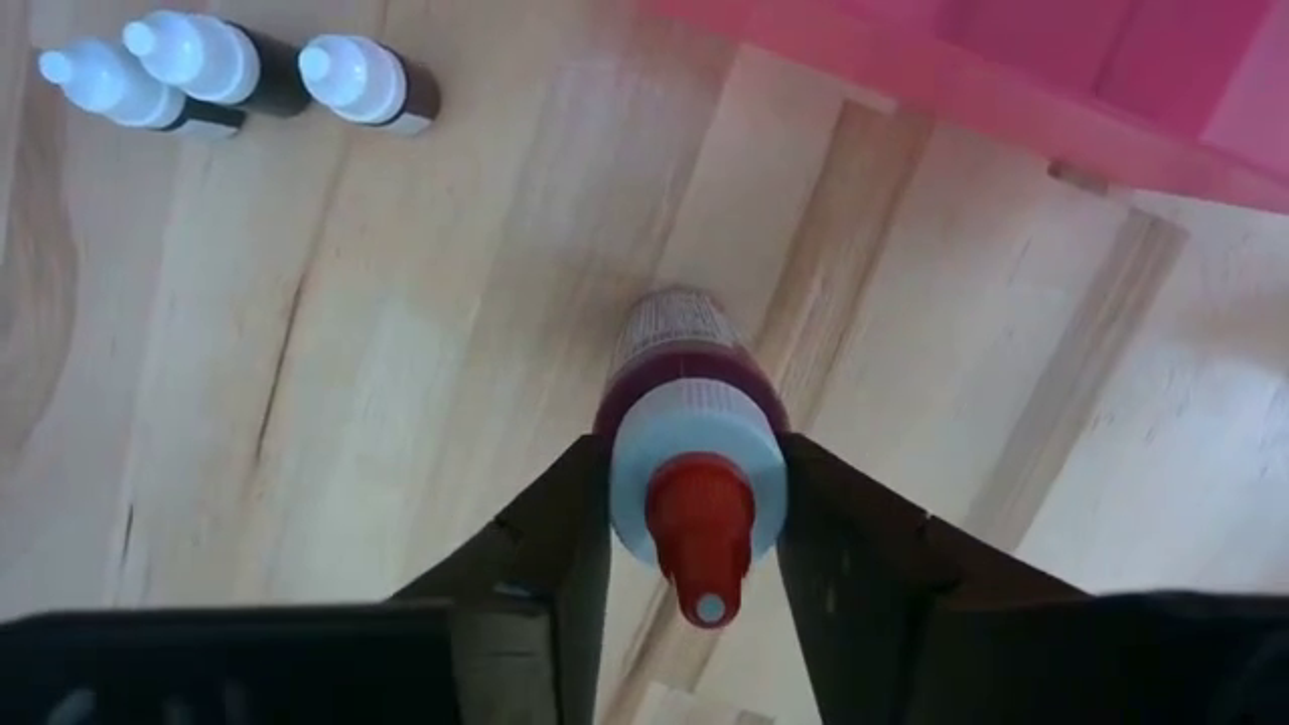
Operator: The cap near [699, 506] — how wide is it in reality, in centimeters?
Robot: 1.2 centimeters
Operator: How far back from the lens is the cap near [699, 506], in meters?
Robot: 0.083 meters
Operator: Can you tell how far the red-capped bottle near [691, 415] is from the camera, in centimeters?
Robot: 9.2 centimeters
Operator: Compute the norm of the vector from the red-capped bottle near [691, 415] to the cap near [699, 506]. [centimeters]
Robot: 1.4 centimeters
